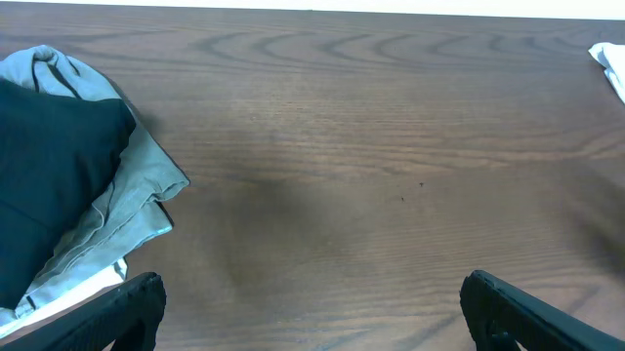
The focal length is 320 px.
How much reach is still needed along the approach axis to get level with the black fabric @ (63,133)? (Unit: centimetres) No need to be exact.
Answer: Roughly 18 cm.
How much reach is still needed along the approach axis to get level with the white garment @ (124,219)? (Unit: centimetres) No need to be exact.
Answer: Roughly 20 cm.
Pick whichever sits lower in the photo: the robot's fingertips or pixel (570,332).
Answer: In the photo, pixel (570,332) appears lower than the robot's fingertips.
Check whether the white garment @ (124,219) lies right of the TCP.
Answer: no
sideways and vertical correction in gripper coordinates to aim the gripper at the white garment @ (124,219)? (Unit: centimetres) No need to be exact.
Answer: Shift 20 cm to the left and 11 cm down.
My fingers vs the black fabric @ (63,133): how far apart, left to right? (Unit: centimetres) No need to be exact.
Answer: Just about 21 cm to the left.
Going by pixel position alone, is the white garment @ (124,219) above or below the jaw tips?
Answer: In the photo, the white garment @ (124,219) is above the jaw tips.
